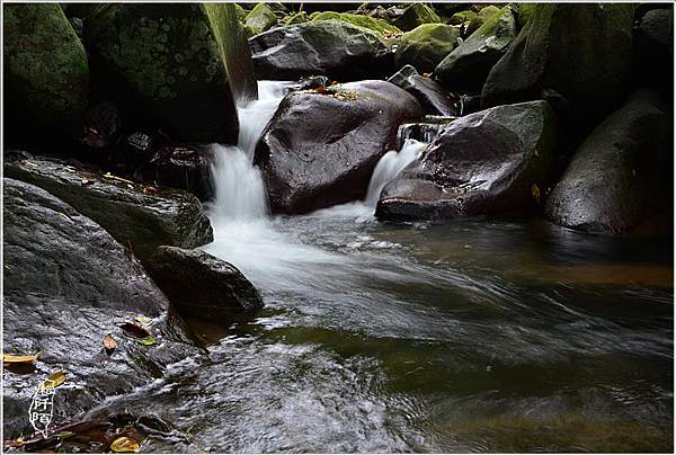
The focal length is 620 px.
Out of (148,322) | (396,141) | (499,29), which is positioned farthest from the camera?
(499,29)

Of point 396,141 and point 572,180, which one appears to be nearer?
point 572,180

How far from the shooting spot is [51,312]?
3.28 m

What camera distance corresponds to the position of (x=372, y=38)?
13477 mm

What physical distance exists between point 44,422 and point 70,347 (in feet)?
1.71

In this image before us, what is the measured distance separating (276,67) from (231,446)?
10.9 m

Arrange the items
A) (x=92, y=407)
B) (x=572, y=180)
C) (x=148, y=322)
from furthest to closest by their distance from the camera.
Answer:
(x=572, y=180) → (x=148, y=322) → (x=92, y=407)

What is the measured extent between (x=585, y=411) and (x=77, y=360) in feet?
8.03

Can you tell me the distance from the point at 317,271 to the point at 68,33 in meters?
4.06

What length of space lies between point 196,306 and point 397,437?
198cm

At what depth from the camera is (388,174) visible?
849cm

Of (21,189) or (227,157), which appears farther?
(227,157)

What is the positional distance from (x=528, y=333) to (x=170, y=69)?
17.5 ft

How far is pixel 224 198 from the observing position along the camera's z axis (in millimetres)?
7973

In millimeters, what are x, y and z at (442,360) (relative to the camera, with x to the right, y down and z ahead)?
(596, 763, 3566)

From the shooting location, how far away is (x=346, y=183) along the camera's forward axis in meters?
8.32

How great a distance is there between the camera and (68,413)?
8.95 feet

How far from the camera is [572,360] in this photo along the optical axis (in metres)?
3.61

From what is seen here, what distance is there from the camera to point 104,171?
750 cm

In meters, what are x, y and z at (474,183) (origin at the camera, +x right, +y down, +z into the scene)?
(1.70, -0.55, 7.76)

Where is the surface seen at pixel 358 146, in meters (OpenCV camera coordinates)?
(0.29, -1.11, 8.61)

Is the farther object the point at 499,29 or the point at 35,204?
the point at 499,29

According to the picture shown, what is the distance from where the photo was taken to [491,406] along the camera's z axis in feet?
9.87
